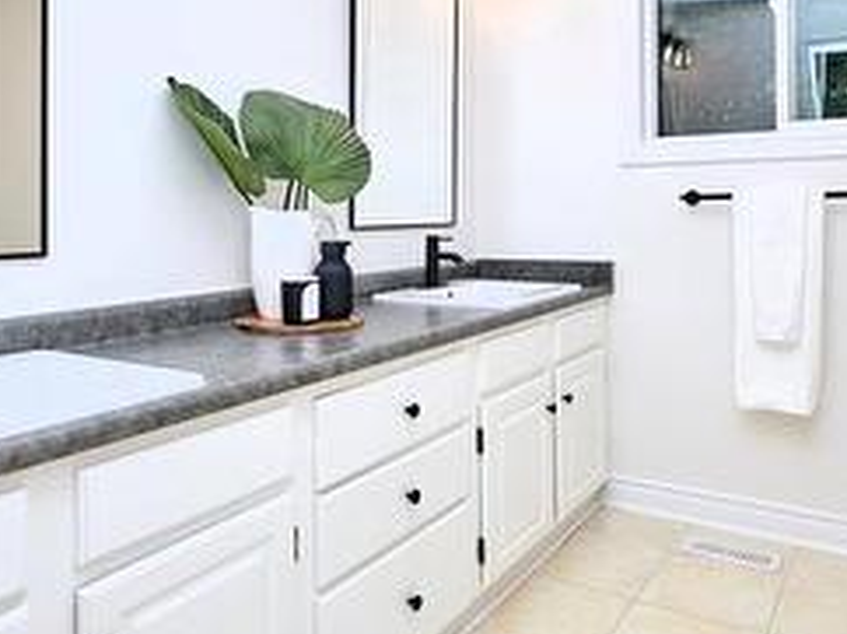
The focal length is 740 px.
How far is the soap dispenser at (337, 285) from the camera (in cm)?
173.0
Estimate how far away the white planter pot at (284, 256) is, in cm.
172.4
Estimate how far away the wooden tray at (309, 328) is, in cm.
166.3
